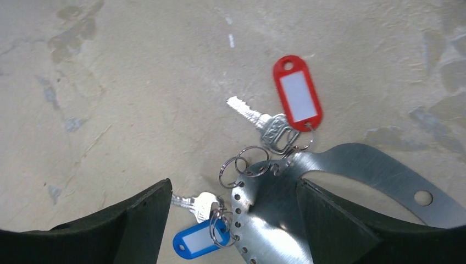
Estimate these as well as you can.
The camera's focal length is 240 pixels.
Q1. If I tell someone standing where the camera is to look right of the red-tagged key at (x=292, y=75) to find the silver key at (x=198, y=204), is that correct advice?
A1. no

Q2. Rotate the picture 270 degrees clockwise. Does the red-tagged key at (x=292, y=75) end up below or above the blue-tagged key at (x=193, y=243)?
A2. above

